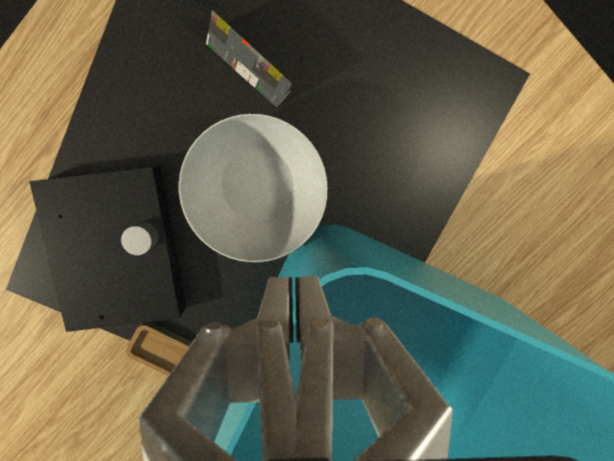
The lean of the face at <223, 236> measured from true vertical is 24 deg.
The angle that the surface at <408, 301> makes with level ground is 0 deg.
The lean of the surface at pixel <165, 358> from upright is 89 deg.
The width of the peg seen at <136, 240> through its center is 31 mm.
